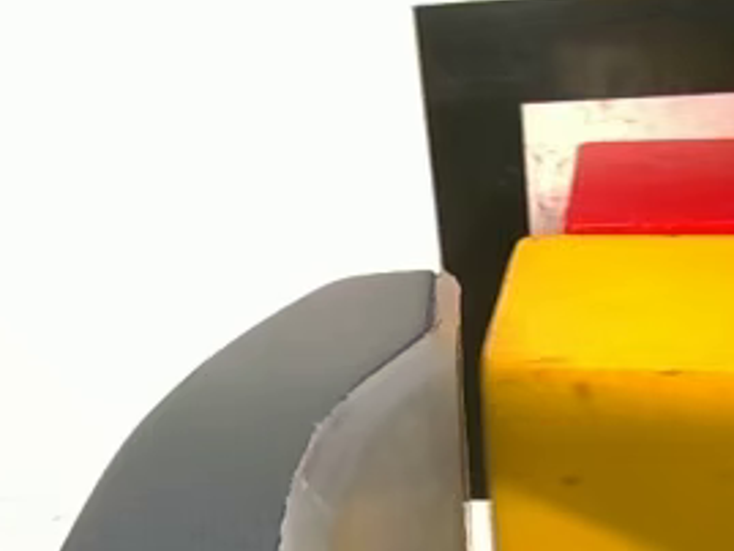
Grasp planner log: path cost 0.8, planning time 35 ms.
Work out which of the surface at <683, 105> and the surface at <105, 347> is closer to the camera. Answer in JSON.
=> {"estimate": "surface at <683, 105>"}
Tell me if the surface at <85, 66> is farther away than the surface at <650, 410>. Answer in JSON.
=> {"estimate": true}
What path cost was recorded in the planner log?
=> 0.8
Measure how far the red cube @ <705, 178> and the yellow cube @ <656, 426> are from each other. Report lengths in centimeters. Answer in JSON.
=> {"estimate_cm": 6.2}
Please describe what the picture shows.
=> A curved grey gripper finger is beside a yellow block, with a red block and a black-bordered white area behind it on a white surface.
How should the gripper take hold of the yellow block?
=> Firmly, by its opposite flat sides.
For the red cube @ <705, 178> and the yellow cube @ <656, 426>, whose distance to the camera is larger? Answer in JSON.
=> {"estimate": "red cube"}
